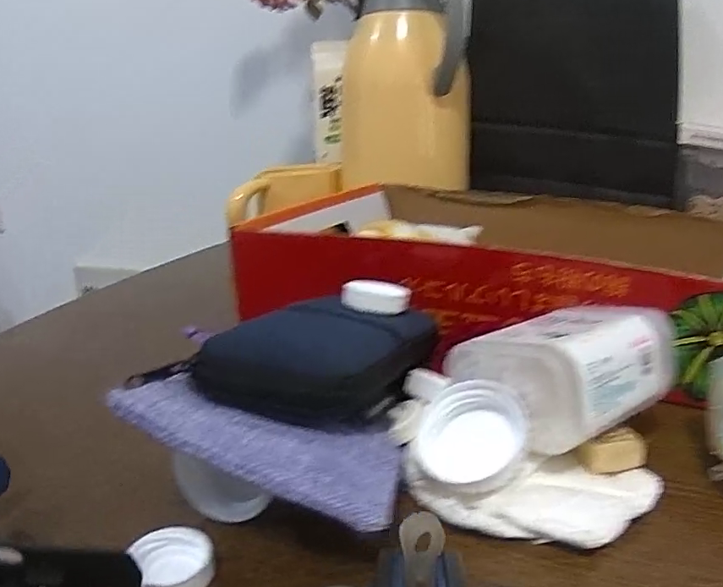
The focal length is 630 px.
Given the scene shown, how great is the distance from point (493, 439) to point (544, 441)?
0.061ft

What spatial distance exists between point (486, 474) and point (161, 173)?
1.095 meters

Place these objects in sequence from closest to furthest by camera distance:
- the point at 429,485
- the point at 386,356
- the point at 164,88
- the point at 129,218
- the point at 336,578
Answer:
the point at 336,578, the point at 429,485, the point at 386,356, the point at 164,88, the point at 129,218

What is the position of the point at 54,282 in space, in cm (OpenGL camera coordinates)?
(-76.8, 5.8, -144.9)

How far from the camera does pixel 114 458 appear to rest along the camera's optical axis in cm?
27.1

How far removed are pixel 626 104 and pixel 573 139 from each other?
0.075m

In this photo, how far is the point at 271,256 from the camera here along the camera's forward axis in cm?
37.9

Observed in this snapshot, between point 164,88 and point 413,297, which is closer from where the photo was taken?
point 413,297

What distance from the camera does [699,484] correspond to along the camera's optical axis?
228 mm

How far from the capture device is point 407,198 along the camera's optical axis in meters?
0.573

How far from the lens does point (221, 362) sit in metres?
0.226

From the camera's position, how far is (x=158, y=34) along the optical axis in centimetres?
109.0

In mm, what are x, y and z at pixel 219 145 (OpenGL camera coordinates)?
(-253, 270, -1084)

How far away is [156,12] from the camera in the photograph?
1082mm

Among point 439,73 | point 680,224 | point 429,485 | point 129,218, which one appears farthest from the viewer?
point 129,218

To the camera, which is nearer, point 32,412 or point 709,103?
point 32,412

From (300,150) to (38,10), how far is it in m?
0.858

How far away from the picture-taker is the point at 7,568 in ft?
0.374

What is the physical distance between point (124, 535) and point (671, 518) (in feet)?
0.698

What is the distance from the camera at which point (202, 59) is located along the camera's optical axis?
3.464 ft

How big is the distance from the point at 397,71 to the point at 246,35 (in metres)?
0.498

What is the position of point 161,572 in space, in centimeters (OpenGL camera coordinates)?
(-6.8, -8.8, -18.4)

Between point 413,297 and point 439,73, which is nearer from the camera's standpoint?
point 413,297
